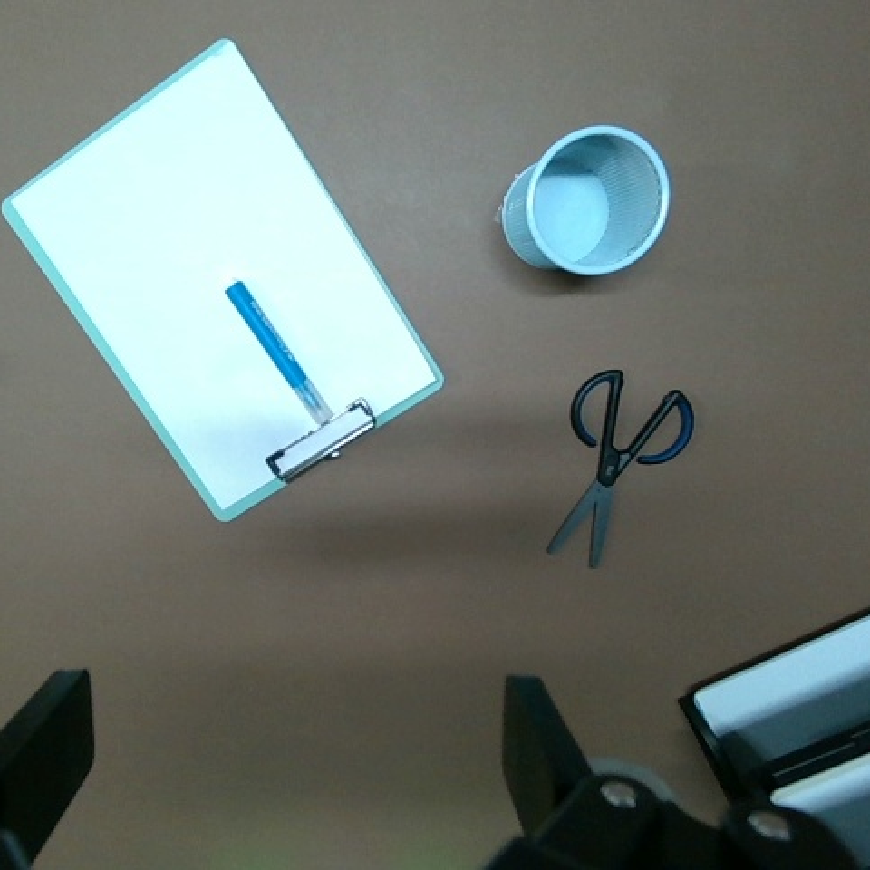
(1) How far do the fingertips need to slide left or right to match up with the blue marker in mm?
Solution: Should be 65 millimetres left.
(2) Up-down offset from the TCP line to the blue marker, per the wrist camera in mm?
Solution: Approximately 116 millimetres up.
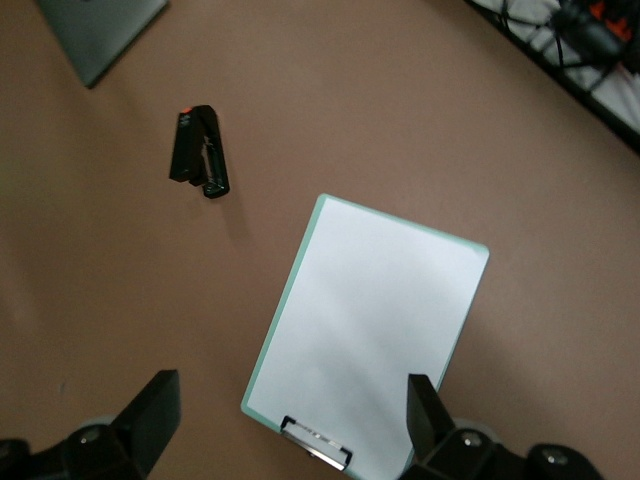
(3) How far do the fingertips need to slide left or right to match up with the white clipboard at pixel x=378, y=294 in mm?
Solution: Should be 82 millimetres right.
